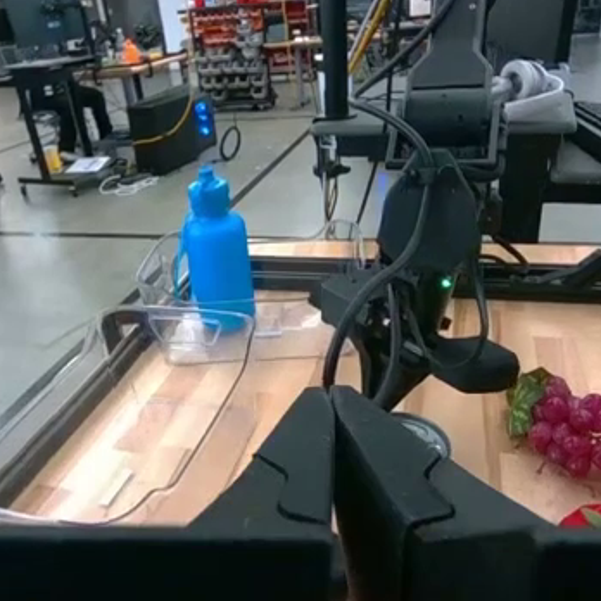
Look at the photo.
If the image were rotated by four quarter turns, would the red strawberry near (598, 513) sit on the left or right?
Right
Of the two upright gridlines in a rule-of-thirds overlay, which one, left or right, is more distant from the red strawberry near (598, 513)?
Left
